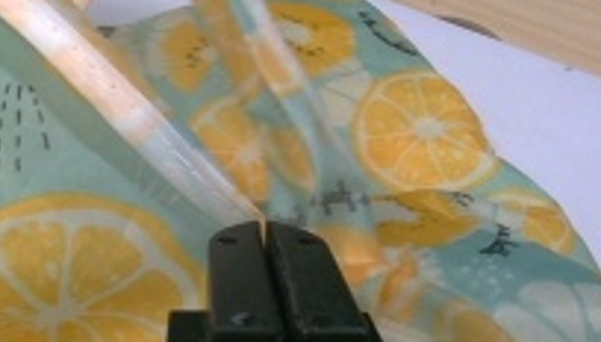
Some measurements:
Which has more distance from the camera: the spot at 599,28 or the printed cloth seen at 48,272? The spot at 599,28, I'd say.
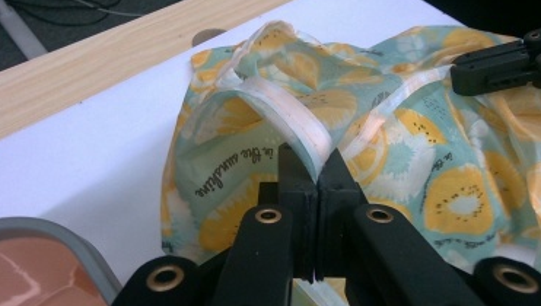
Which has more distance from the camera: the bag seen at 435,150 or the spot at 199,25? The spot at 199,25, I'd say.
